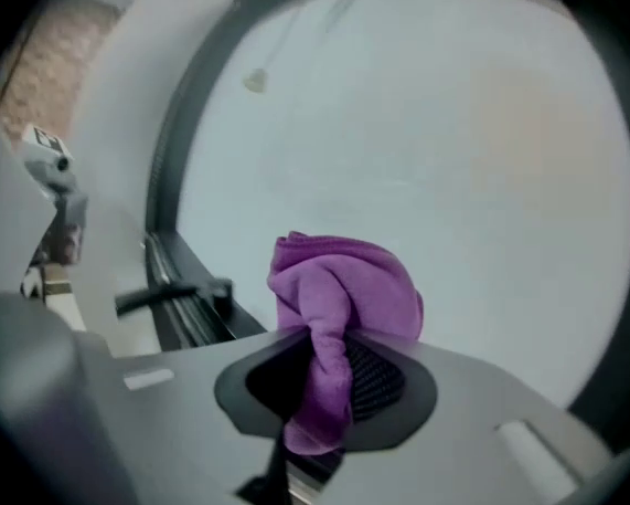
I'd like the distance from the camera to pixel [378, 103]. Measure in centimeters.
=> About 12.6 centimeters
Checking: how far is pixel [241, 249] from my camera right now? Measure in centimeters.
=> About 24.9 centimeters
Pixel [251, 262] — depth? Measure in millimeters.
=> About 239 millimeters
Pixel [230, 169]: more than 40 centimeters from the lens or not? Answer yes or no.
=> No
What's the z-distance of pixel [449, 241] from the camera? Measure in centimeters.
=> About 11.3 centimeters
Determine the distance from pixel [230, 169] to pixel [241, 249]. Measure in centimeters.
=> About 13.9 centimeters
